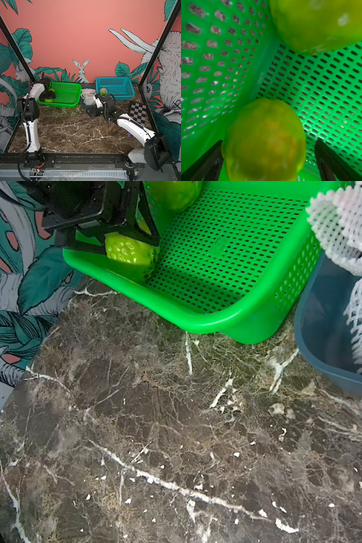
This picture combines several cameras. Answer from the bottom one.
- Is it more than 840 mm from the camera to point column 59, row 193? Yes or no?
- no
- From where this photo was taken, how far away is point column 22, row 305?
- 650 mm
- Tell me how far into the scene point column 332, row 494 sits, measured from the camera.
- 228 mm
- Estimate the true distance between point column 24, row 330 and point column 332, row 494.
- 625 mm
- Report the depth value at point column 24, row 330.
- 662 mm
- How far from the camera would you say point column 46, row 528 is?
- 414 mm
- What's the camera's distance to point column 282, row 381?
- 299 mm
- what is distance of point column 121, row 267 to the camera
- 473 mm
